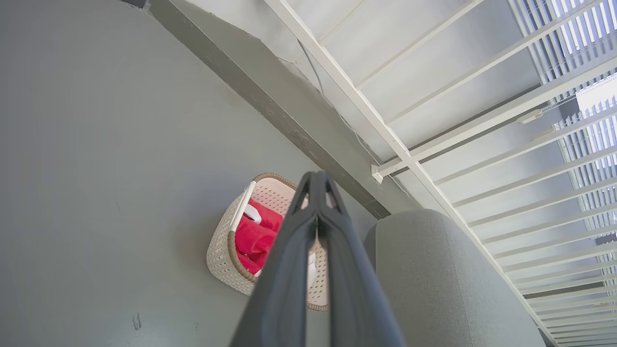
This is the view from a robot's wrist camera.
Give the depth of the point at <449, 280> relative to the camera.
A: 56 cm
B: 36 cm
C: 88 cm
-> A
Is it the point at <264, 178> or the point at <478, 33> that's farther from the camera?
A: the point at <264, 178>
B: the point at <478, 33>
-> B
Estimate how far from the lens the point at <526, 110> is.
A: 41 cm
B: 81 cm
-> B
